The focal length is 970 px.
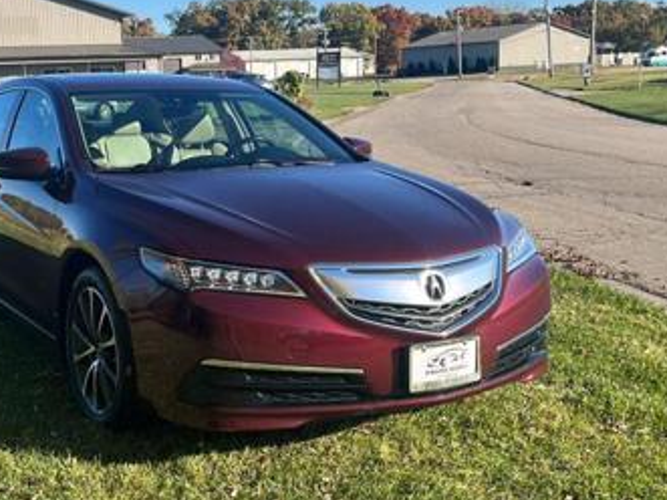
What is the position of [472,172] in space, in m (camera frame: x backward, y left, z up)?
(-15.35, -2.13, 1.20)

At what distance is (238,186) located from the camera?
430 cm

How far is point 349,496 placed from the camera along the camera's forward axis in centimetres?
368

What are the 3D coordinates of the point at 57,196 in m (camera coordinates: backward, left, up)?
(-4.49, 1.30, 0.25)

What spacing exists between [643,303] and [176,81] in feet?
11.0

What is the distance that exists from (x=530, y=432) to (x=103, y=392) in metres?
1.85

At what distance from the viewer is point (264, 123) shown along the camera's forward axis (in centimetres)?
529

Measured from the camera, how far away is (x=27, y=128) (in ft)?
17.2

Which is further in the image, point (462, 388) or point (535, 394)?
point (535, 394)

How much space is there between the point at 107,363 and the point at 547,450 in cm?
187

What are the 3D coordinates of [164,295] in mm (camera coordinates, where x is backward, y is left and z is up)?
(-3652, 642, -173)

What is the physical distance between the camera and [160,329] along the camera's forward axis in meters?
3.67

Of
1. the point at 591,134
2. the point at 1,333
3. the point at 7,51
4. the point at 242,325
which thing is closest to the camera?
the point at 242,325

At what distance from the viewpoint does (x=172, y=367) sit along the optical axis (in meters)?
3.67

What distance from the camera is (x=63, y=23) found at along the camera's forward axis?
204 feet

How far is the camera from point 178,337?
3.61m

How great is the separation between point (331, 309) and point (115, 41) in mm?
63617

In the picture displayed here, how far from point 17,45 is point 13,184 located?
60394 millimetres

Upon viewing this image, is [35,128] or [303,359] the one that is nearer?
[303,359]

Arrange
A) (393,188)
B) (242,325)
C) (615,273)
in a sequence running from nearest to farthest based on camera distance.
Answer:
(242,325), (393,188), (615,273)

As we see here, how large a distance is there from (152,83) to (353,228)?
6.81ft

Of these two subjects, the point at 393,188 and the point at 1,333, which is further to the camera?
the point at 1,333

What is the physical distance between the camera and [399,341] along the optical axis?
362 centimetres
